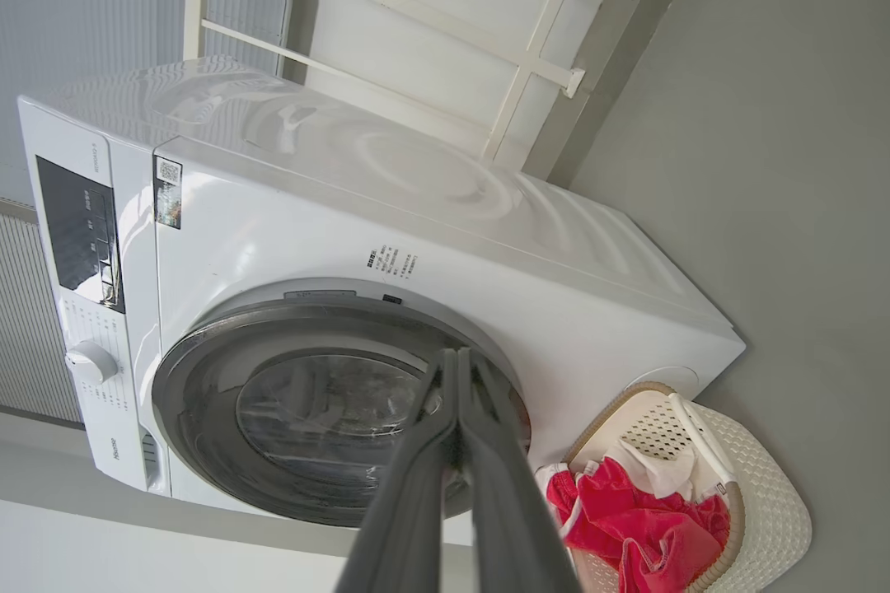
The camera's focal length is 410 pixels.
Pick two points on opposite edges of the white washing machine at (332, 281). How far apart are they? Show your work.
Actual span ~ 85.1 cm
Edges: (64, 333), (633, 224)
Span in the image = sqrt((633 - 64)**2 + (333 - 224)**2) = 579 px
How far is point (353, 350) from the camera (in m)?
0.44
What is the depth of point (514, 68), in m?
1.10
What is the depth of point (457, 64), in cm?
109.4
